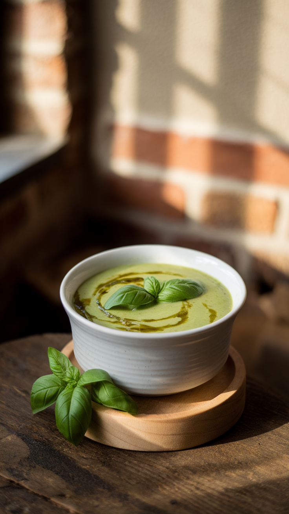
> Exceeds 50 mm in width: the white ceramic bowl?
yes
